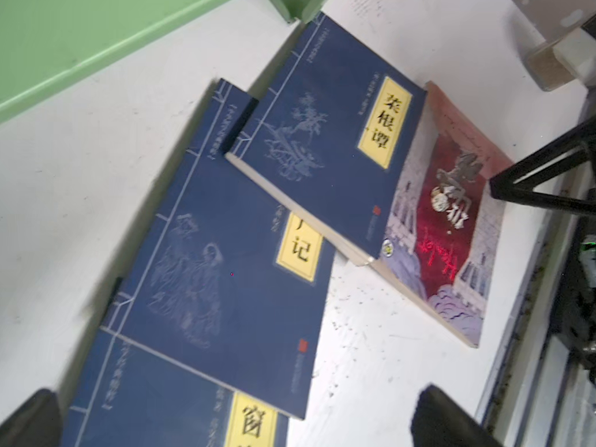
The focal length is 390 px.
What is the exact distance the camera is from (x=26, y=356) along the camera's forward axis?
197 mm

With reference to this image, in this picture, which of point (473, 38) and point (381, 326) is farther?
point (473, 38)

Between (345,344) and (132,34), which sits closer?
(132,34)

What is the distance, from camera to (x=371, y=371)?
30.9 cm

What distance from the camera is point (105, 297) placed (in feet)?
0.731

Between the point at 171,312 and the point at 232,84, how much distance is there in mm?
162

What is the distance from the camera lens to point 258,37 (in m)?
0.323

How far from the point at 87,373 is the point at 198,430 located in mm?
68

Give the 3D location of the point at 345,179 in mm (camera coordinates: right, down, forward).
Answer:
(34, -33, 308)

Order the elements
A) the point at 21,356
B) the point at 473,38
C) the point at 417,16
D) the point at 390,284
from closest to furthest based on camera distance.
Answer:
the point at 21,356 < the point at 390,284 < the point at 417,16 < the point at 473,38

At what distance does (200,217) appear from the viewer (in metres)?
0.246

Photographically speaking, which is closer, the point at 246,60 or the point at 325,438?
the point at 325,438

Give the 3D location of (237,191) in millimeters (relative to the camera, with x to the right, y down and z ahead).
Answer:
(-43, -21, 263)

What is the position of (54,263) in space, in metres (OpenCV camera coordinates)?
(-0.143, 0.022, 0.211)

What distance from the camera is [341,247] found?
300mm

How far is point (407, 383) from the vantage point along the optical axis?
0.323 metres

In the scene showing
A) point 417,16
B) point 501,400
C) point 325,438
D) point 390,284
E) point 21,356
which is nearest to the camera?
point 21,356

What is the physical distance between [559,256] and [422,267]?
0.195 meters

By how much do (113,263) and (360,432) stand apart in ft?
0.657

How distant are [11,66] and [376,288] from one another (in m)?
0.283

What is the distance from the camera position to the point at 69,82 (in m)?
0.124

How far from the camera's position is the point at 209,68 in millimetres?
290
